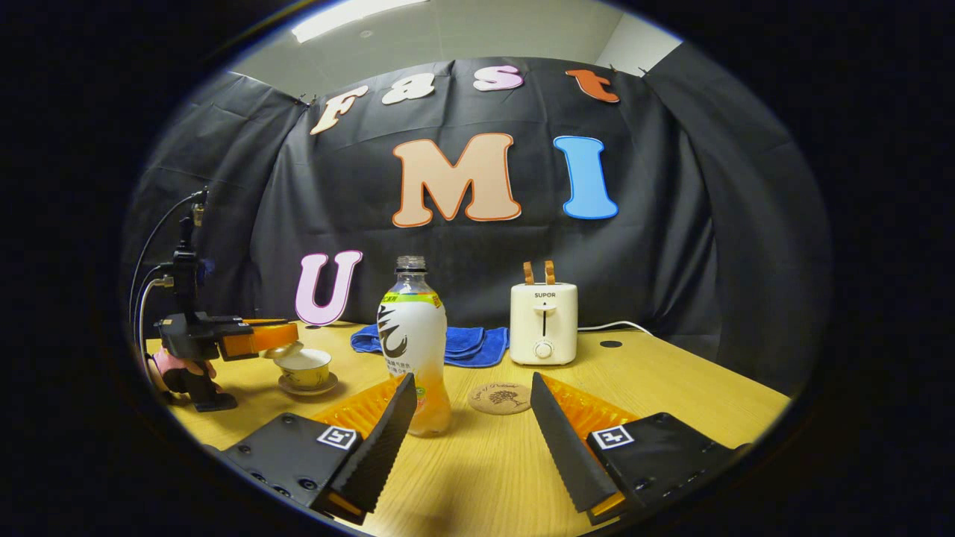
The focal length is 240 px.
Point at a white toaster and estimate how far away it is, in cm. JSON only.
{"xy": [544, 323], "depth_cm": 37.5}
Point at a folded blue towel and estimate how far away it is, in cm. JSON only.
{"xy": [455, 344], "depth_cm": 48.3}
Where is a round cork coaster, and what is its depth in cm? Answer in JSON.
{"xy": [500, 397], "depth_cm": 28.3}
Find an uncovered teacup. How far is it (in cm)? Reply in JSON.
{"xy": [306, 368], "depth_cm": 21.8}
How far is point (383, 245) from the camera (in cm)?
68.1
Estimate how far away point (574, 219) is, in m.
0.579
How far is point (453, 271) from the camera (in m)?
0.655
